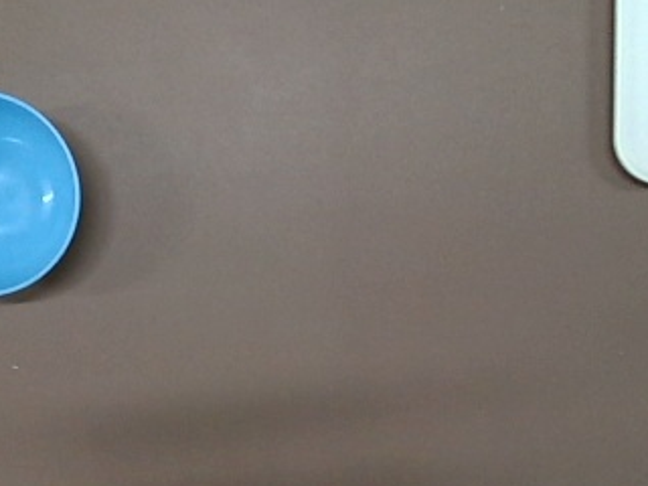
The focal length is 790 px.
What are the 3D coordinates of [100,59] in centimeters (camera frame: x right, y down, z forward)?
(-15.8, -12.9, 55.4)

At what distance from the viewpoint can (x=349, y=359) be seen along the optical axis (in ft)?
1.88

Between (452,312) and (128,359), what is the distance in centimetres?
23.7

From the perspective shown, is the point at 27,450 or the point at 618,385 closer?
the point at 27,450

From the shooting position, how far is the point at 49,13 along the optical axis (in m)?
0.55

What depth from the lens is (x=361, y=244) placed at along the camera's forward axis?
57.1cm

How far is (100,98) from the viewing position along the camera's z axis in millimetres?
554

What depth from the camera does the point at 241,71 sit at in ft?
1.84

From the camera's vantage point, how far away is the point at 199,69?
560 mm

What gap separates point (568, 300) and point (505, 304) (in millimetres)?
44

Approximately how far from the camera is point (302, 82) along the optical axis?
0.57 metres

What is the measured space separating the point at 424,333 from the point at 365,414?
72mm

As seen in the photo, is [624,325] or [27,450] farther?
[624,325]

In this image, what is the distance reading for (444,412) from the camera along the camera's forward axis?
57.8 centimetres

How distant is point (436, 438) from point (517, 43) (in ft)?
0.93

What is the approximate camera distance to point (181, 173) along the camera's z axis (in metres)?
0.56

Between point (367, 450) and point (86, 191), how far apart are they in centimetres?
27.9

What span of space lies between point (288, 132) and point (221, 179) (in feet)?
0.19

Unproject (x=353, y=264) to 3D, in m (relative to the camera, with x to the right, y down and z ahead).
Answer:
(0.020, 0.016, 0.571)

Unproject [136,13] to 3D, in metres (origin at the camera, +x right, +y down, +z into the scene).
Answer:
(-0.132, -0.161, 0.556)
